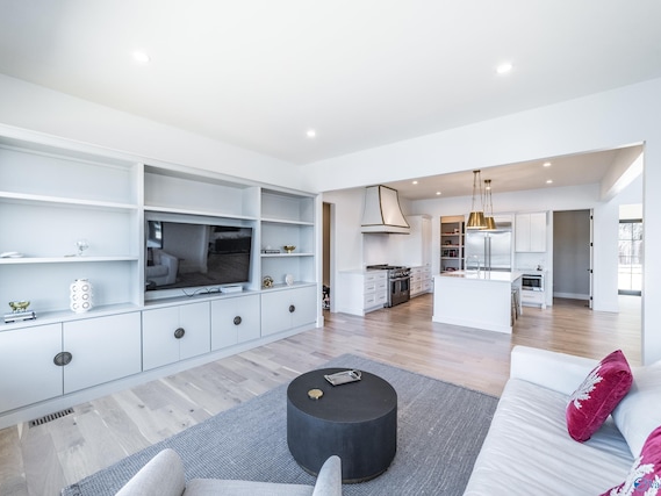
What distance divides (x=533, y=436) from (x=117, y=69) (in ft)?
12.0

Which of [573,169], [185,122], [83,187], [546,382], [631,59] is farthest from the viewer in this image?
[573,169]

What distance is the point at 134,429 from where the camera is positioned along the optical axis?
87.2 inches

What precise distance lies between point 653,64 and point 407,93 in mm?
1838

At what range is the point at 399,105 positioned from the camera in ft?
10.2

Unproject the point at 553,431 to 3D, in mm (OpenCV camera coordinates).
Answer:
(1097, 909, 1584)

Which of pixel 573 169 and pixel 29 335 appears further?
pixel 573 169

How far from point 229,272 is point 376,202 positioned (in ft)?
12.6

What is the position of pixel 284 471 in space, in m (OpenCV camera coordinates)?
(-0.29, 1.34, 1.84)

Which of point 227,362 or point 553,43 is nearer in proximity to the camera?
point 553,43

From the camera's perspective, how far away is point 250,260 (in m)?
4.23

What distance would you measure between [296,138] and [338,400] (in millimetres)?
3216

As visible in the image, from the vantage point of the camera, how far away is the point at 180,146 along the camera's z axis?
12.1 feet

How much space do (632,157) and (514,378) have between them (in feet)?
11.5

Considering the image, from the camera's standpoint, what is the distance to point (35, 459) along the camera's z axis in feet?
6.15

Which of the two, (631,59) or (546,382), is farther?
(631,59)

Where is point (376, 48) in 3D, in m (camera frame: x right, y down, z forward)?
(0.32, -1.43, 2.22)

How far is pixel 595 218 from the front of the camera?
681 centimetres

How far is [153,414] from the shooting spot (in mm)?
2418

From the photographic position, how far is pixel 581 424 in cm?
152

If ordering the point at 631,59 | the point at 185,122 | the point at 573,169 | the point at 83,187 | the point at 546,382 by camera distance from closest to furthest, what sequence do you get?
the point at 546,382 < the point at 631,59 < the point at 83,187 < the point at 185,122 < the point at 573,169

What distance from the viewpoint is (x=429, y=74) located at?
258 centimetres

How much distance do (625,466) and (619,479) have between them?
125mm
